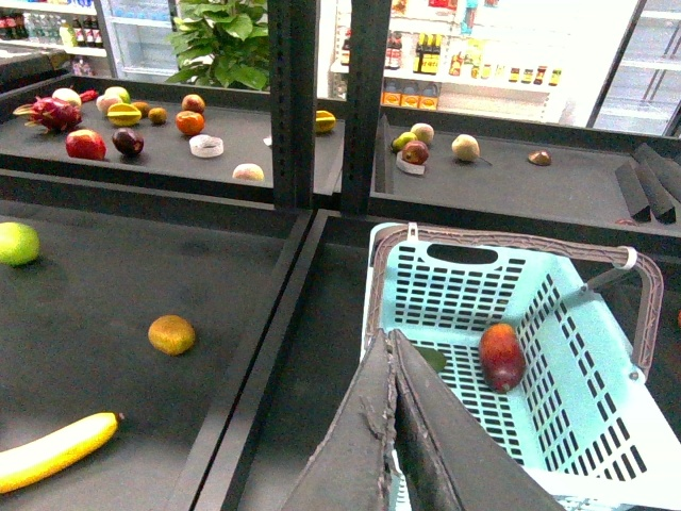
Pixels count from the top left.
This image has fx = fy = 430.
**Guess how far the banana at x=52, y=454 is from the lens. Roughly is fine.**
494 millimeters

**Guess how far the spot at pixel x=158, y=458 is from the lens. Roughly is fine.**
524 millimeters

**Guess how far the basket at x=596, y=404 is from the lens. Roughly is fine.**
477 millimeters

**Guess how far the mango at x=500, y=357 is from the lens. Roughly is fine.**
633 millimeters

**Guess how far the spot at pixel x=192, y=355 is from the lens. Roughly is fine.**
663 millimeters

